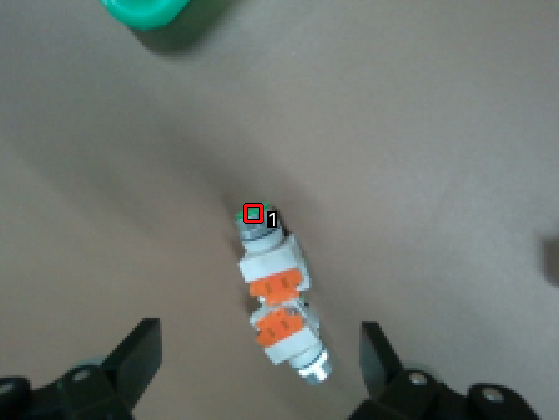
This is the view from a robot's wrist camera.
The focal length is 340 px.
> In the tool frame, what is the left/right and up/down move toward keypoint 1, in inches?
0.3 to the left / 2.3 up
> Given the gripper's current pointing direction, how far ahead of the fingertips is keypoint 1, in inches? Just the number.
2.1
